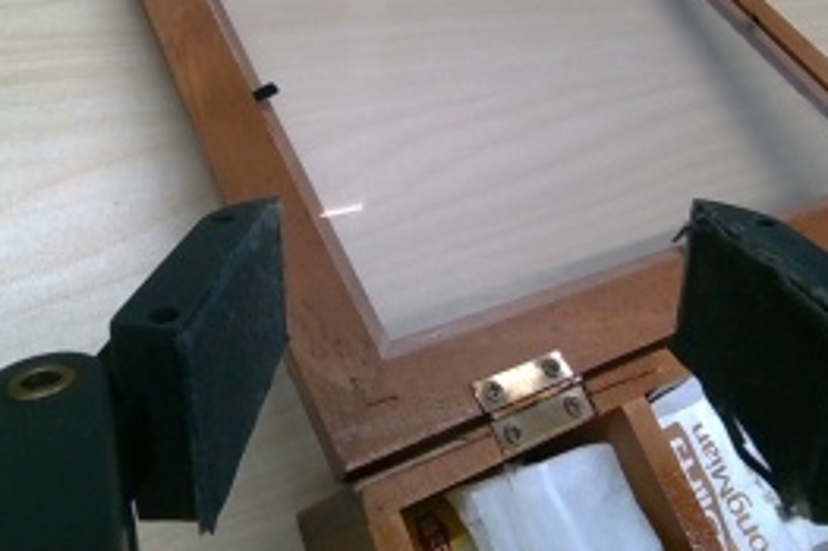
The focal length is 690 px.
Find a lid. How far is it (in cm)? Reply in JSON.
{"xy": [495, 77], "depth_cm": 25.9}
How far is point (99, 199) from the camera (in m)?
0.181
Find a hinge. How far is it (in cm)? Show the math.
Location: (533, 395)
Edges: (518, 366), (550, 435)
Span in pixels = √((550 - 518)² + (435 - 366)²) = 76 px
Actual span ≈ 1.5 cm
Depth = focal length × actual span / span in pixels = 690 × 1.5 / 76 = 13.6 cm
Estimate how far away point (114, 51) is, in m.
0.204
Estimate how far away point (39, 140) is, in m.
0.182
